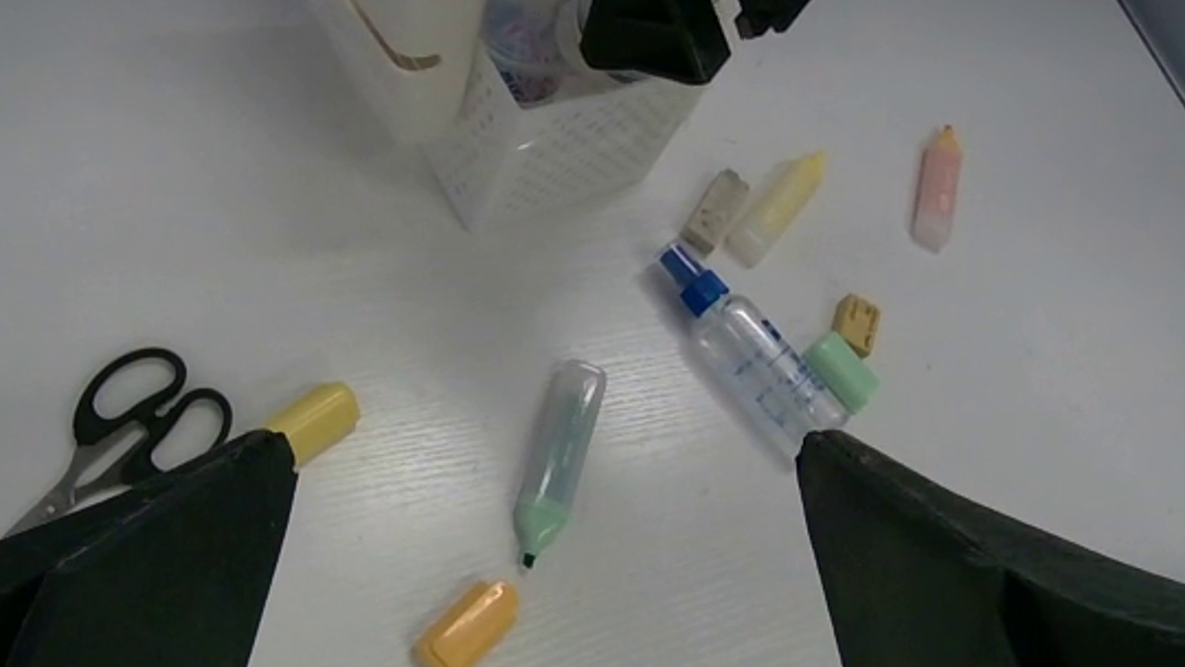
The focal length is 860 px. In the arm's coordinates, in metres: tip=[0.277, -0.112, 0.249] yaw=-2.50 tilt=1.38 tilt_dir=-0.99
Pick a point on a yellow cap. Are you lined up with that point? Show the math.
Yellow cap: at (323, 415)
Spot straight below the gripper: (390, 648)
Gap right in the picture ≈ -0.039 m
Gap up in the picture ≈ 0.090 m
Picture right, in the arm's axes = (cos(yaw), sin(yaw)) = (cos(-2.50), sin(-2.50)) = (-0.801, -0.598)
Picture up, in the arm's axes = (-sin(yaw), cos(yaw)) = (0.598, -0.801)
Move = gap right × picture right + gap up × picture up = -0.039 × (-0.801, -0.598) + 0.090 × (0.598, -0.801) = (0.085, -0.049) m
Target = tip + move = (0.277, -0.112) + (0.085, -0.049) = (0.362, -0.161) m
Length of the move = √(0.085² + (-0.049)²) = 0.098 m
Lined up (within 0.02 m)? 0.098 ≥ 0.02, so no
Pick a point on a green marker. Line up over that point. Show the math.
Green marker: at (578, 385)
Spot straight below the gripper: (390, 648)
Gap right in the picture ≈ 0.077 m
Gap up in the picture ≈ 0.125 m
Picture right, in the arm's axes = (cos(yaw), sin(yaw)) = (cos(-2.50), sin(-2.50)) = (-0.801, -0.598)
Picture up, in the arm's axes = (-sin(yaw), cos(yaw)) = (0.598, -0.801)
Move = gap right × picture right + gap up × picture up = 0.077 × (-0.801, -0.598) + 0.125 × (0.598, -0.801) = (0.013, -0.146) m
Target = tip + move = (0.277, -0.112) + (0.013, -0.146) = (0.290, -0.258) m
Length of the move = √(0.013² + (-0.146)²) = 0.147 m
Lined up before moving (within 0.02 m)? 0.147 ≥ 0.02, so no
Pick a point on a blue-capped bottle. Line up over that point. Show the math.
Blue-capped bottle: at (742, 349)
Spot straight below the gripper: (390, 648)
Gap right in the picture ≈ 0.163 m
Gap up in the picture ≈ 0.152 m
Picture right, in the arm's axes = (cos(yaw), sin(yaw)) = (cos(-2.50), sin(-2.50)) = (-0.801, -0.598)
Picture up, in the arm's axes = (-sin(yaw), cos(yaw)) = (0.598, -0.801)
Move = gap right × picture right + gap up × picture up = 0.163 × (-0.801, -0.598) + 0.152 × (0.598, -0.801) = (-0.040, -0.219) m
Target = tip + move = (0.277, -0.112) + (-0.040, -0.219) = (0.237, -0.331) m
Length of the move = √((-0.040)² + (-0.219)²) = 0.223 m
Lined up before moving (within 0.02 m)? 0.223 ≥ 0.02, so no
